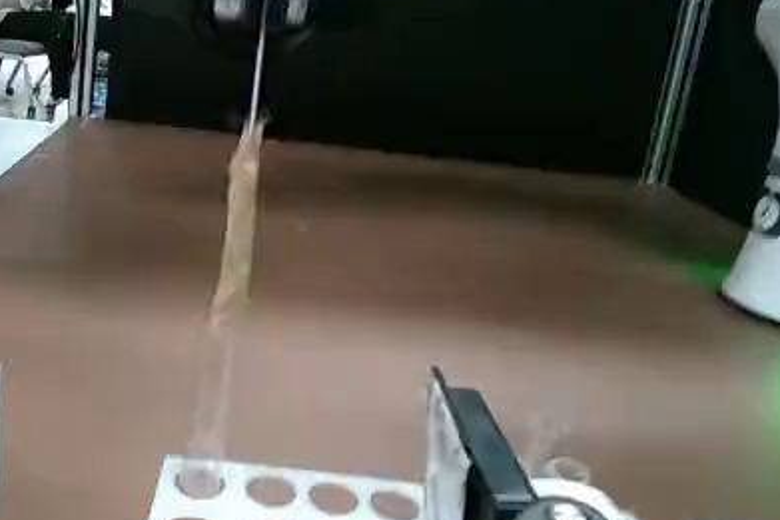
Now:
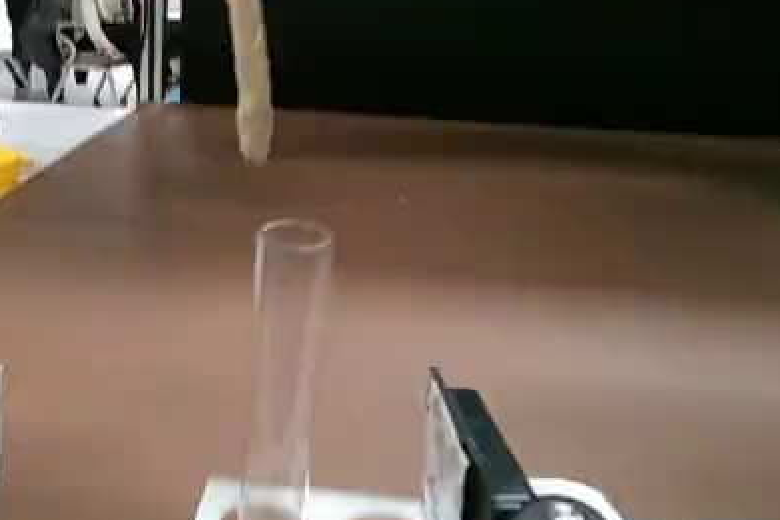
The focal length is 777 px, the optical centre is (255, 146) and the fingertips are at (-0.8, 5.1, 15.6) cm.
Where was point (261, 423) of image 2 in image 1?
[199, 426]
